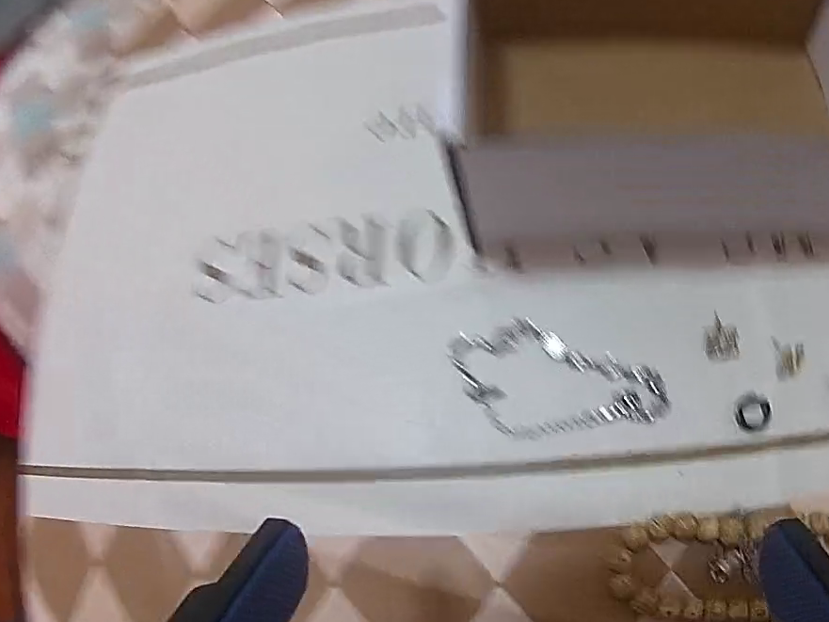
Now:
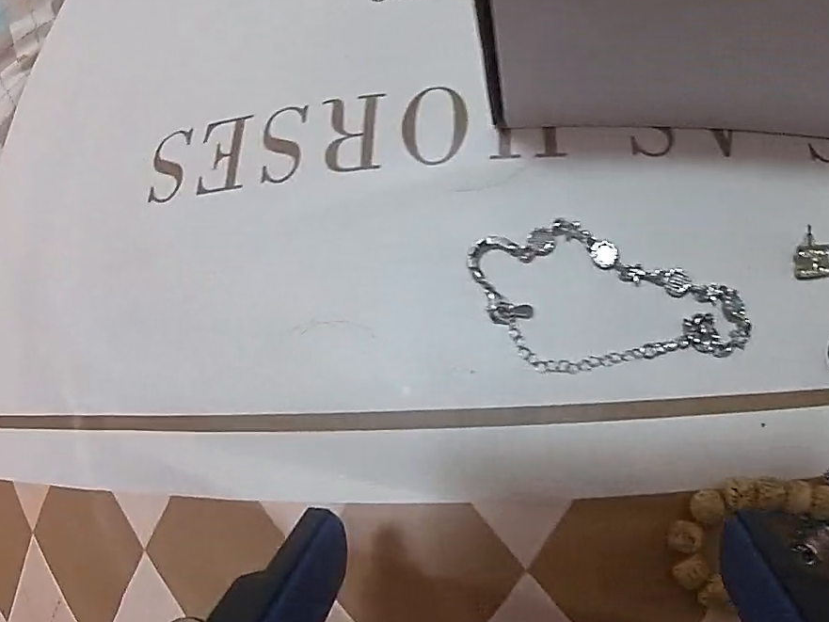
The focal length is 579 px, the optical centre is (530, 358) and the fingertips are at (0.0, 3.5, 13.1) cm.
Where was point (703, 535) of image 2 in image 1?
[632, 557]
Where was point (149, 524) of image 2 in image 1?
[200, 556]
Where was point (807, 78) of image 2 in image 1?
[709, 200]
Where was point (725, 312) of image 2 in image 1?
[649, 390]
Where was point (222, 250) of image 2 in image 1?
[261, 342]
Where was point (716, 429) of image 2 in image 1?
[642, 477]
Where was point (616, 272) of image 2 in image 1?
[564, 361]
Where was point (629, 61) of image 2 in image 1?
[566, 203]
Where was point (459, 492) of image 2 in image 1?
[448, 527]
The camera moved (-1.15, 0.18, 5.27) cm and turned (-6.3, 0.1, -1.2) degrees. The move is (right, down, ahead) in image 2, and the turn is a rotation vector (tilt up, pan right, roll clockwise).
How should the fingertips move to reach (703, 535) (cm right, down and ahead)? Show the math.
In image 1: (632, 557)
Lens distortion: small
With the camera's turn undone = (632, 557) rotated by (6.3, -0.1, 1.2) degrees = (624, 490)
Shift in x = 624 - 703 = -79 px
Pixels from centre = 624 - 530 = 94 px
Depth = (focal length × move right - pixels from centre × move ahead) / shift = (579 × (-1.15) - 94 × 5.27) / (-79) = (-665.85 - 495.38) / (-79) = -1161.23 / (-79) = 14.7 cm
Right of the camera ≈ 4.7 cm
Down from the camera ≈ 4.8 cm
From the fingertips = (right, down, depth) - fingertips = (4.7, 4.8, 14.7) - (0.0, 3.5, 13.1) = (4.7, 1.3, 1.6) cm
Between the fingers? maybe
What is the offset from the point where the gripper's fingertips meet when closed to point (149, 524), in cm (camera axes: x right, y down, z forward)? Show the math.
In image 1: (200, 556)
Lens distortion: too large to triangulate
Depth ≈ 14.6 cm
Right of the camera ≈ -11.9 cm
Down from the camera ≈ 5.2 cm
From the fingertips = (right, down, depth) - fingertips = (-11.9, 5.2, 14.6) - (0.0, 3.5, 13.1) = (-11.9, 1.7, 1.5) cm
Between the fingers? no
